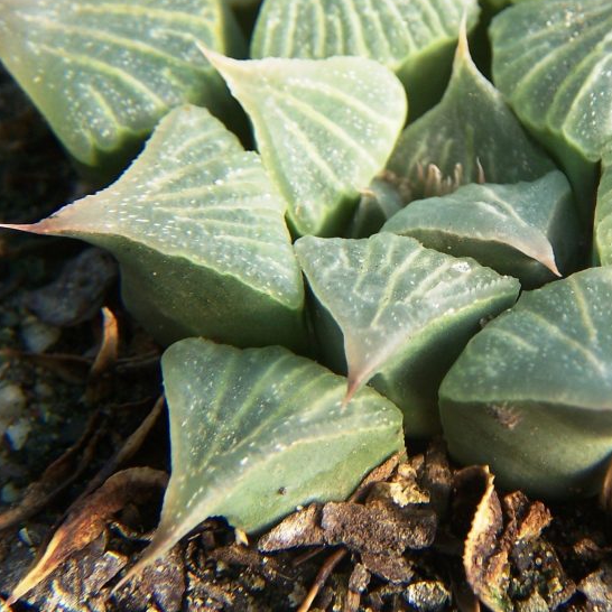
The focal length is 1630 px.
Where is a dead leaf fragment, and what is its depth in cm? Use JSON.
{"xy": [90, 521], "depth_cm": 11.4}
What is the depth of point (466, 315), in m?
0.108
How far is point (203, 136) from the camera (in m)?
0.116
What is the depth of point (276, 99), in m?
0.113
